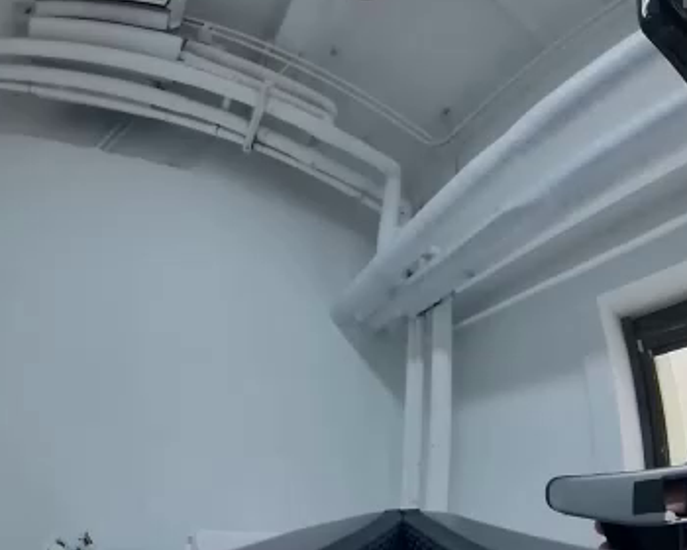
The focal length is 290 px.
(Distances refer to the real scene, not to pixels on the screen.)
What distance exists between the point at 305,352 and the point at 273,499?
2.401 ft

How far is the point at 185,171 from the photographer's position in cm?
174.5

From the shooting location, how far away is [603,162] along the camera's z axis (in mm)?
641

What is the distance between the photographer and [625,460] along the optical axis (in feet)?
1.61

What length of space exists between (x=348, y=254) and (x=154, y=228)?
43.39 inches

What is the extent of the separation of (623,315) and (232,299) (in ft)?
5.70

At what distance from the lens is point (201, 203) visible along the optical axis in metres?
1.69

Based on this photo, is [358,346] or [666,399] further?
[358,346]

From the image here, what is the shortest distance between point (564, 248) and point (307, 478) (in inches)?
60.77

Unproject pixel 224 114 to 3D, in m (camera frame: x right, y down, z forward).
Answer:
(-0.632, -0.860, 1.572)

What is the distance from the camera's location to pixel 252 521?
98.6 centimetres

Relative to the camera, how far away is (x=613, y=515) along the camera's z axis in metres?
0.08

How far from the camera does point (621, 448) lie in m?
0.52

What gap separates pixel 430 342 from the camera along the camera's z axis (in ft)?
4.16

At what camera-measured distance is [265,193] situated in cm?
190.5

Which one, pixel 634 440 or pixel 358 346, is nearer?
pixel 634 440

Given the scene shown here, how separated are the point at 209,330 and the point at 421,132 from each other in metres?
1.66

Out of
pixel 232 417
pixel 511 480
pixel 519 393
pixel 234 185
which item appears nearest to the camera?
pixel 511 480

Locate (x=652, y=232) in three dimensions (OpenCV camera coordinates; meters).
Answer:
(1.033, -0.233, 0.727)

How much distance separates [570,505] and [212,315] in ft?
4.94

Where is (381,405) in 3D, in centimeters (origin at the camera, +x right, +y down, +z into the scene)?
(19.9, 71.5, 151.7)

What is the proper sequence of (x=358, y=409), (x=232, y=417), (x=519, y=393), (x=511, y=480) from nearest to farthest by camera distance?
(x=511, y=480) → (x=519, y=393) → (x=232, y=417) → (x=358, y=409)
